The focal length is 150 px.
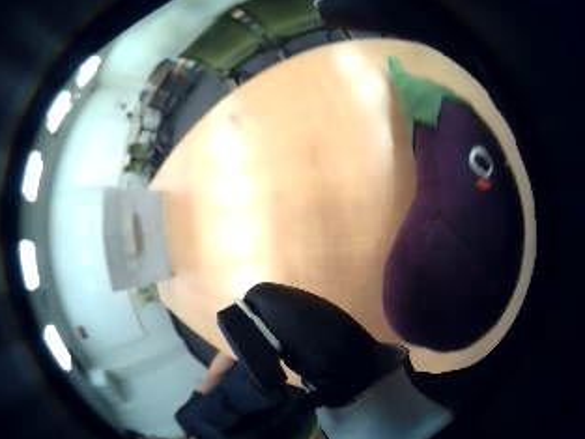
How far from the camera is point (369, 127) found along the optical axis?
0.340ft

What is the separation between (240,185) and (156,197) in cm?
27.0

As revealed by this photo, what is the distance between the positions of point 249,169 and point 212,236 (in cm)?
11.4

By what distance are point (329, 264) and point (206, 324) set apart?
0.948 feet

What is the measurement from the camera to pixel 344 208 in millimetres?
119

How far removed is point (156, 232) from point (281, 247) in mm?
312

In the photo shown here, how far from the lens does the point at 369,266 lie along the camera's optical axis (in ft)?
0.373

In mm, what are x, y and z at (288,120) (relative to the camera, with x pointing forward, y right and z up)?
(131, 0, 102)

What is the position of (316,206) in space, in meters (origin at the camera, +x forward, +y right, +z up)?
(0.129, 0.022, 0.011)

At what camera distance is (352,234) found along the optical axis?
0.388 feet

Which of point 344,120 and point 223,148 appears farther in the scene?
point 223,148

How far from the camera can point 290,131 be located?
13.2 cm

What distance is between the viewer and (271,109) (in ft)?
0.453

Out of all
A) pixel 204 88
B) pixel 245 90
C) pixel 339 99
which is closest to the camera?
pixel 339 99

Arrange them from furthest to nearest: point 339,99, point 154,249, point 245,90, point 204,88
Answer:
point 204,88, point 154,249, point 245,90, point 339,99

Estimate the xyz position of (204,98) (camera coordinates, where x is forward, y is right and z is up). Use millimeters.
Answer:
(1397, -1168, 1785)

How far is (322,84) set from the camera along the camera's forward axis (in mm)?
113

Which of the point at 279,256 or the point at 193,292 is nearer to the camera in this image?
the point at 279,256

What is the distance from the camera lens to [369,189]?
0.362 ft

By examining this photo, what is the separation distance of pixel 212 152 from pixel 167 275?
308 millimetres

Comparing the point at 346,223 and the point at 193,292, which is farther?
the point at 193,292

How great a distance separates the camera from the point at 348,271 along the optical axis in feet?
0.397

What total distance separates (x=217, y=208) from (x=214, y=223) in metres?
0.024
